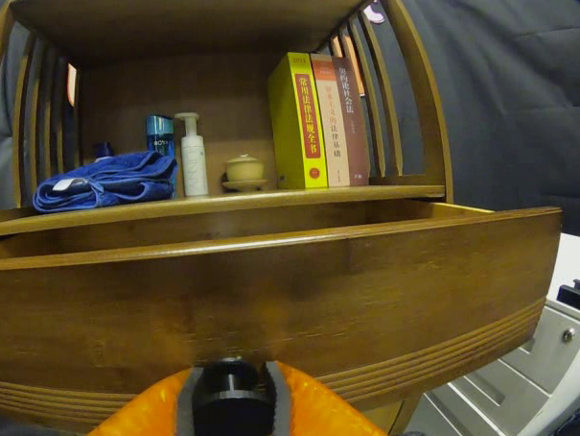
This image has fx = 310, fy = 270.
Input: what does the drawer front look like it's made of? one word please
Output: wood
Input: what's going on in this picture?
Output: a gripper with orange fingers is in front of an open drawer, below a shelf holding a towel, some bottles, a small lidded cup and a few books.
Input: The wooden drawer at [218, 300] vs the folded blue towel at [107, 182]: is the first one farther from the camera?
Output: No.
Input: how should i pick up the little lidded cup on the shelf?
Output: gently, keeping it upright
Input: How far apart, point to point, are the small lidded cup at [243, 171] and the white pump bottle at [193, 156]? Measure in inches. Roughly is fine. Number only.
Output: 4
